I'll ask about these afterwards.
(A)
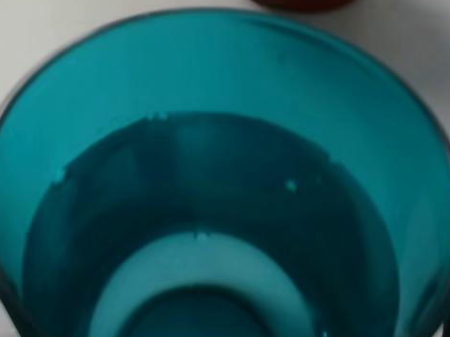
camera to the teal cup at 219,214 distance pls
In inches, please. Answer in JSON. {"answer_in": 5.6}
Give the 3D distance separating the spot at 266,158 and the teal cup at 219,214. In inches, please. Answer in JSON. {"answer_in": 0.9}
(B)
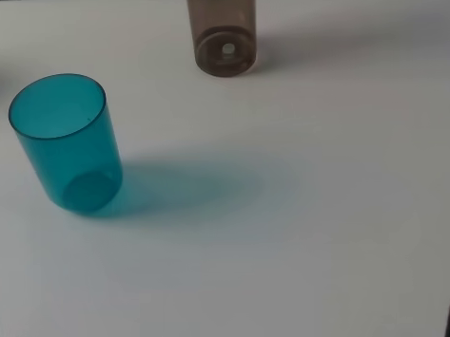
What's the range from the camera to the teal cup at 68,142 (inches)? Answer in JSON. {"answer_in": 15.3}
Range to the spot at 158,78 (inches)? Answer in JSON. {"answer_in": 21.5}
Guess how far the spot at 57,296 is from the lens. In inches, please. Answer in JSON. {"answer_in": 15.8}
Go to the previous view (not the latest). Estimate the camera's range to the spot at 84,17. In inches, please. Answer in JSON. {"answer_in": 9.7}
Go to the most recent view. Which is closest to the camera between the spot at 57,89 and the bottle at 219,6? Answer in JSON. {"answer": "spot at 57,89"}
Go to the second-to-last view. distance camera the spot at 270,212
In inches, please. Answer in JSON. {"answer_in": 5.3}
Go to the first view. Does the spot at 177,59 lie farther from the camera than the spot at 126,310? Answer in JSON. {"answer": false}
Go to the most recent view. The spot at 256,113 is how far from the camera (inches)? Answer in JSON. {"answer_in": 20.1}
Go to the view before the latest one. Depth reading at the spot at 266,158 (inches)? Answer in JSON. {"answer_in": 4.9}
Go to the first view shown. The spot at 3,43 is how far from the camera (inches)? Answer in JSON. {"answer_in": 9.2}
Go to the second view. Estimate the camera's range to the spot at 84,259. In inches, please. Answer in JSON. {"answer_in": 16.5}
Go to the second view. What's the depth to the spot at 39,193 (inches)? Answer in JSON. {"answer_in": 18.3}
